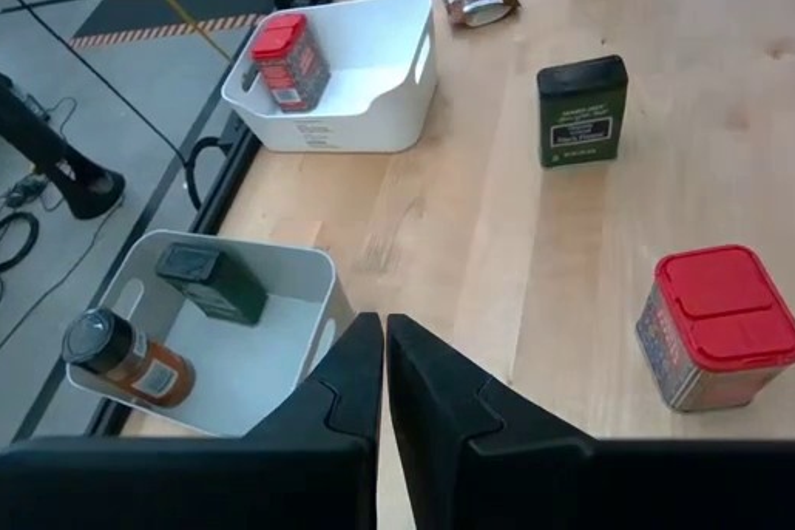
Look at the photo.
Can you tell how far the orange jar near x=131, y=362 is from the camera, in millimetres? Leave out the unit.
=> 358
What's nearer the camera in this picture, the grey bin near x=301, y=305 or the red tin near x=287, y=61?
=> grey bin
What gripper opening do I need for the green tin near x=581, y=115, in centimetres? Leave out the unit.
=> 5.9
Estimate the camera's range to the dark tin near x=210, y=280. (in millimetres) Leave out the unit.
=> 371
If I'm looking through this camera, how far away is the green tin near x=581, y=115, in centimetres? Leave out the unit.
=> 36.9
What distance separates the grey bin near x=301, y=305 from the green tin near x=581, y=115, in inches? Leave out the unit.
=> 10.3
